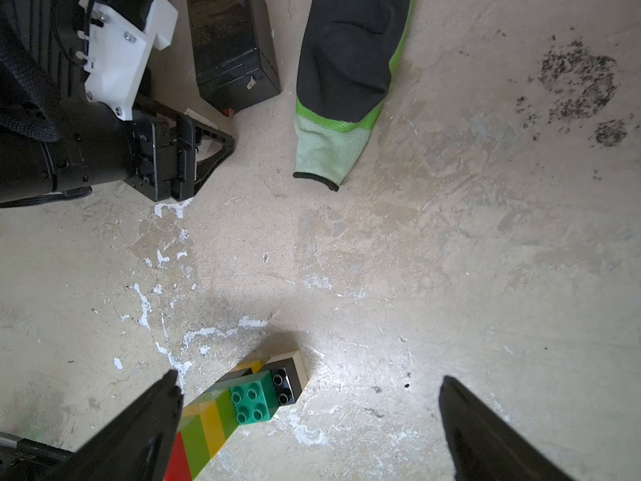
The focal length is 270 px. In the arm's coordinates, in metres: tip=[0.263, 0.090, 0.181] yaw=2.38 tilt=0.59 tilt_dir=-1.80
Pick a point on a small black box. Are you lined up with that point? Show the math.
Small black box: pixel (234, 61)
Spot straight below the gripper: (363, 303)
Offset right in the picture ≈ -0.110 m
Offset up in the picture ≈ 0.208 m
Picture right, in the arm's axes = (cos(yaw), sin(yaw)) = (cos(2.38), sin(2.38)) = (-0.724, 0.690)
Picture up, in the arm's axes = (-sin(yaw), cos(yaw)) = (-0.690, -0.724)
Move = offset right * picture right + offset up * picture up = -0.110 * (-0.724, 0.690) + 0.208 * (-0.690, -0.724) = (-0.064, -0.226) m
Target = tip + move = (0.263, 0.090) + (-0.064, -0.226) = (0.199, -0.136) m
Length of the move = sqrt((-0.064)^2 + (-0.226)^2) = 0.235 m
Lined up (within 0.02 m)? 0.235 >= 0.02, so no
